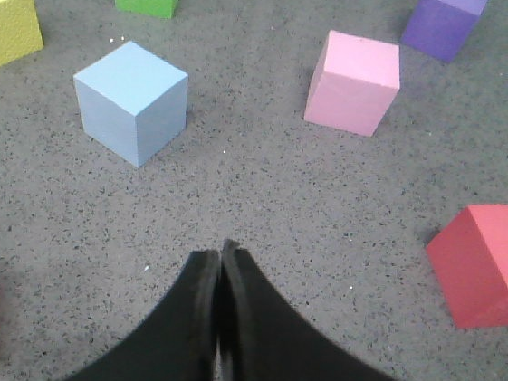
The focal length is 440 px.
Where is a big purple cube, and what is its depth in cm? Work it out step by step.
Pixel: (446, 14)
Edges: (418, 3), (471, 29)
Span in the image = sqrt((471 - 418)^2 + (29 - 3)^2) = 59 px
True span: about 5.8 cm
Distance = focal length * true span / span in the image = 440 * 5.8 / 59 = 43.3 cm
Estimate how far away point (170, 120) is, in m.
0.353
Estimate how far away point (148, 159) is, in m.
0.359
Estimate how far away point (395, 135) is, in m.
0.410
